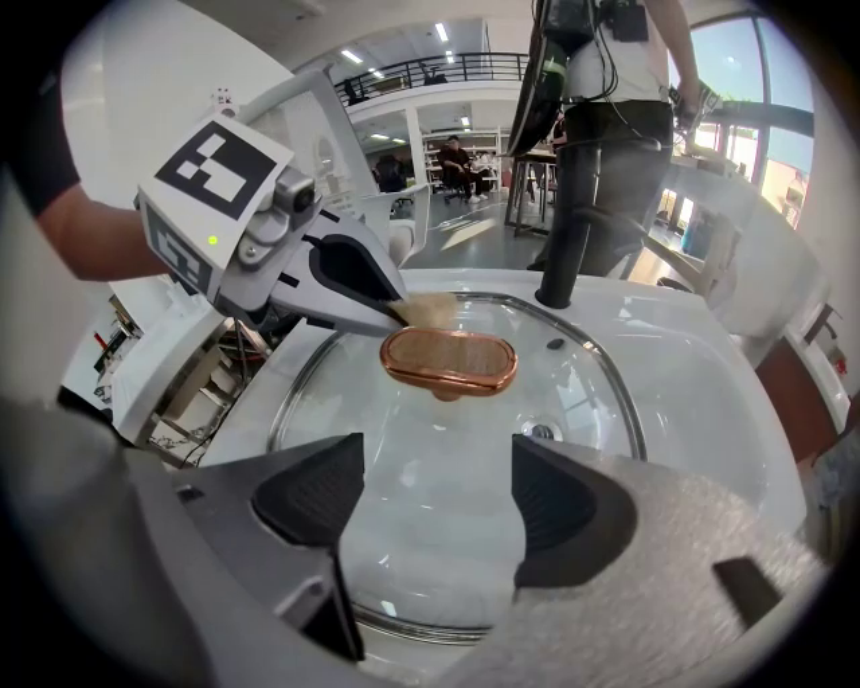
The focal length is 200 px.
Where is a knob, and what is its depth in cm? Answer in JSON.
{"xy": [446, 362], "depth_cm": 10.4}
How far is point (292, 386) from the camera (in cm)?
17.6
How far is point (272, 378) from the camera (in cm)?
19.7
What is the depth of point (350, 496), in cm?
6.7
